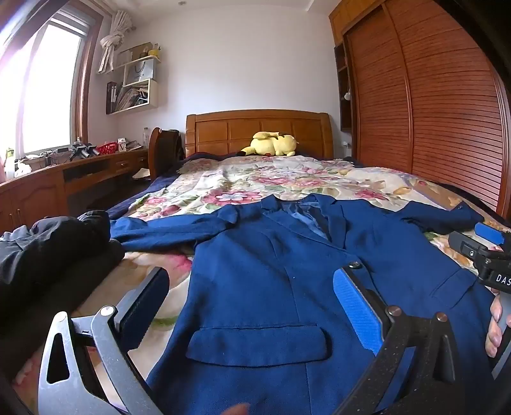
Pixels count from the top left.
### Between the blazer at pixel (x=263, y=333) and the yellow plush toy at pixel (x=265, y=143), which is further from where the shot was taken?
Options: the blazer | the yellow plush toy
the yellow plush toy

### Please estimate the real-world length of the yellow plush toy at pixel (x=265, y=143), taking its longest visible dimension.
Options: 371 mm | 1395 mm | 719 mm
371 mm

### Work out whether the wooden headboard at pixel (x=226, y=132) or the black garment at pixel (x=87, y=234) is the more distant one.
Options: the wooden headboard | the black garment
the wooden headboard

